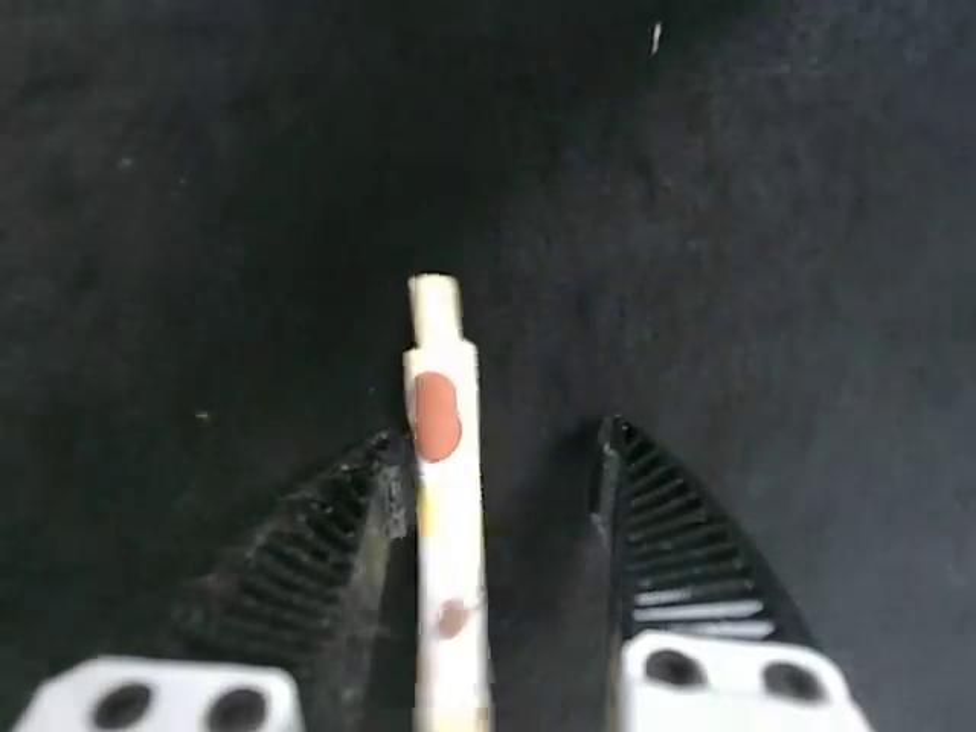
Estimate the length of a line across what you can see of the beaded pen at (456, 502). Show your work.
True size ≈ 1.2 cm
Opposite edges: (419, 504), (481, 502)
Size in pixels = √((481 − 419)² + (504 − 502)²) = 62 px
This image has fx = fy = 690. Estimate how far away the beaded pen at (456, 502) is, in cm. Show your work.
Distance = focal length × true size ÷ size in pixels = 690 × 1.2 ÷ 62 = 13.4 cm
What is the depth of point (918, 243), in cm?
14.4
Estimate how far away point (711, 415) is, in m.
0.15
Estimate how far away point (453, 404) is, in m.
0.13
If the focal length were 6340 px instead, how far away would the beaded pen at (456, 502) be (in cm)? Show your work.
Distance = focal length × true size ÷ size in pixels = 6340 × 1.2 ÷ 62 = 122.7 cm
